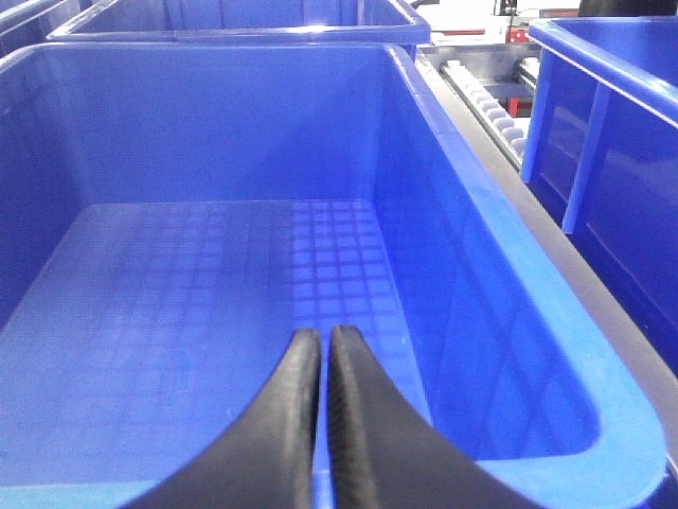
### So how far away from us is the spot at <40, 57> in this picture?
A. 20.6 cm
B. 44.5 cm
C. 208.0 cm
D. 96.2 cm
B

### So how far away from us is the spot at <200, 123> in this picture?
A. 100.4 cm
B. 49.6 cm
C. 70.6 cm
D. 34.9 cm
B

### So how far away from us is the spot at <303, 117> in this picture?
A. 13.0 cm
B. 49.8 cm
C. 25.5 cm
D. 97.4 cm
B

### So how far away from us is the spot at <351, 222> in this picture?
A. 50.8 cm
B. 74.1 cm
A

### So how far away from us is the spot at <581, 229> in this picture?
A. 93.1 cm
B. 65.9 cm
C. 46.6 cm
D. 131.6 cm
C

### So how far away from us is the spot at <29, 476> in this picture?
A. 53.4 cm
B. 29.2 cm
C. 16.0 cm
B

